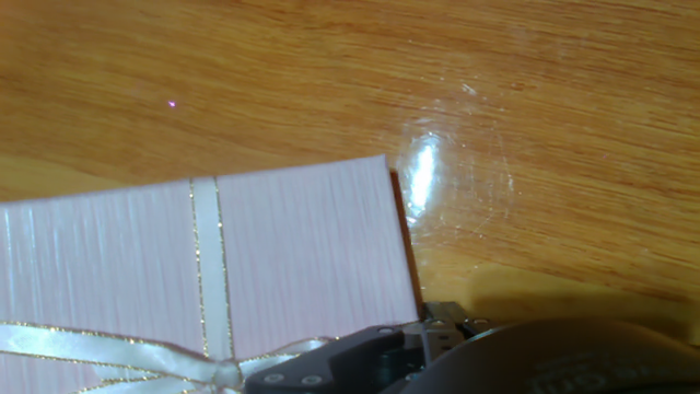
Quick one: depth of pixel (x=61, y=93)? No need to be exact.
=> Around 280 mm.
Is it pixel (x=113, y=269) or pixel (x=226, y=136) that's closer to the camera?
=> Pixel (x=113, y=269).
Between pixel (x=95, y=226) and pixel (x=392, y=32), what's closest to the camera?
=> Pixel (x=95, y=226).
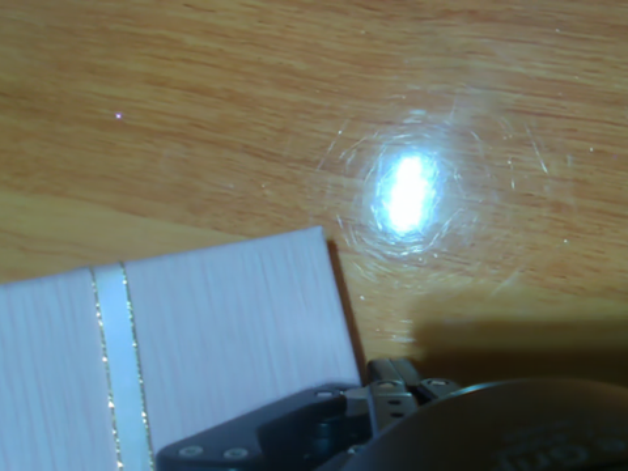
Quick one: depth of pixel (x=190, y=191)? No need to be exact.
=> Around 252 mm.
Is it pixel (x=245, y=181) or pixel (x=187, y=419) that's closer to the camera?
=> Pixel (x=187, y=419).
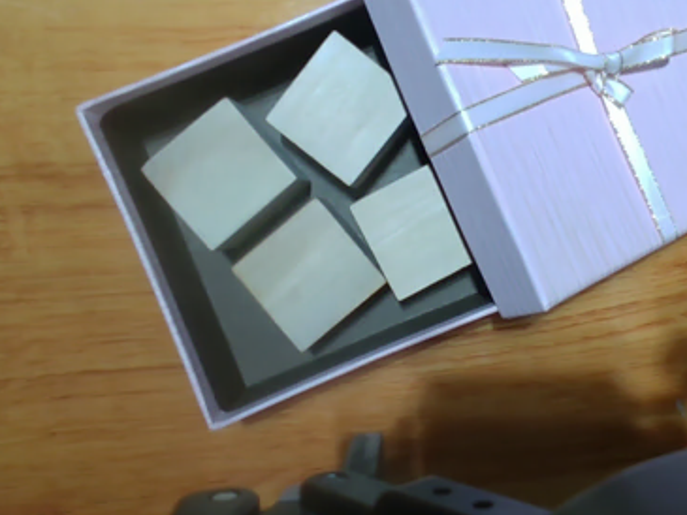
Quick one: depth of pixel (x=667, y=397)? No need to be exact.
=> Around 416 mm.
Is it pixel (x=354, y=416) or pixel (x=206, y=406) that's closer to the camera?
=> Pixel (x=206, y=406).
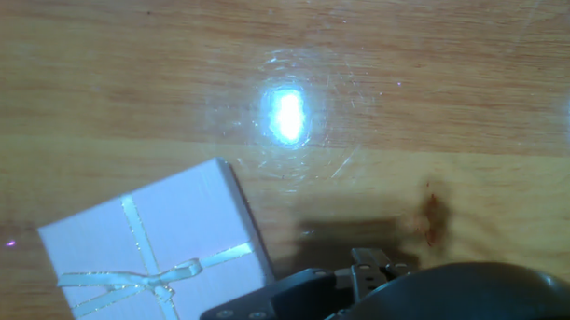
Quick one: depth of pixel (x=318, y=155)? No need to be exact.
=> Around 407 mm.
